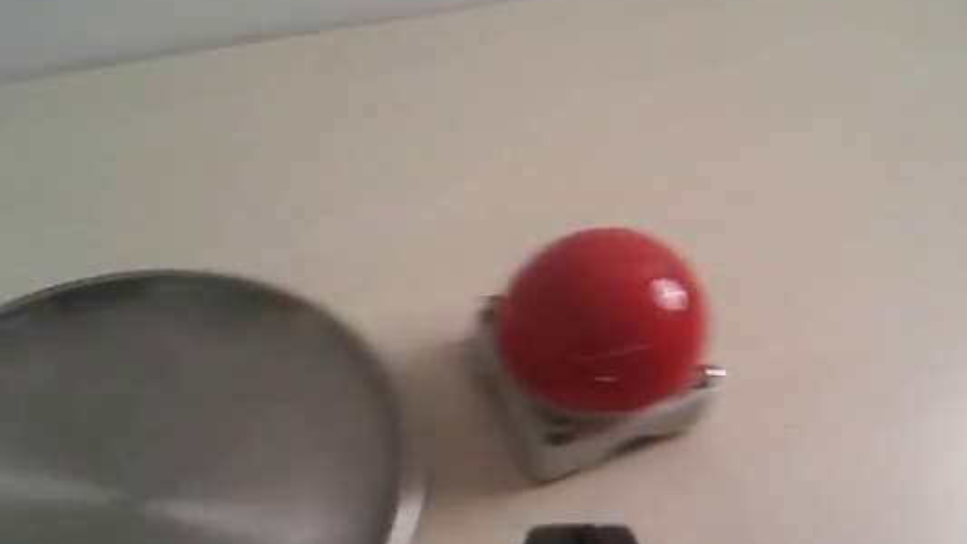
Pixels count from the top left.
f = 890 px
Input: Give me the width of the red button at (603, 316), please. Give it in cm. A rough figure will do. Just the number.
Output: 8
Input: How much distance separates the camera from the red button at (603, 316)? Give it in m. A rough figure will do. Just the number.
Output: 0.34
